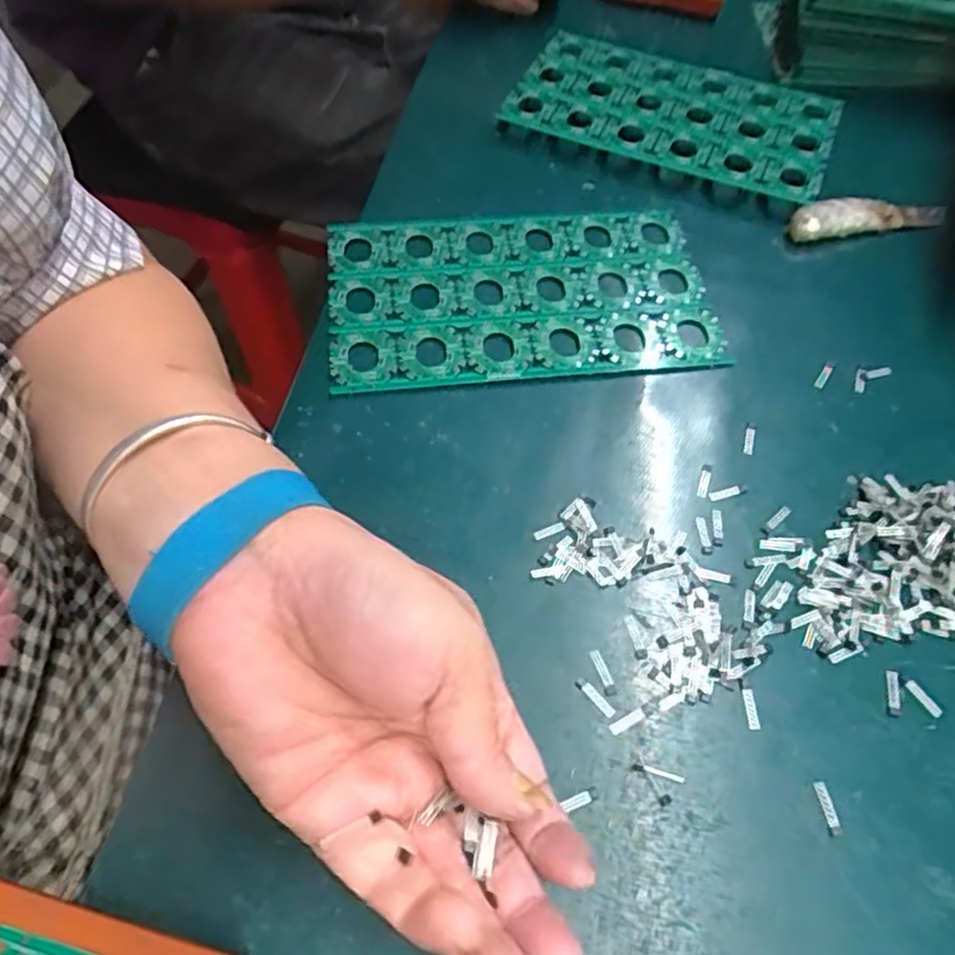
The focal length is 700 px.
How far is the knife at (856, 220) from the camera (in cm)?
42.7
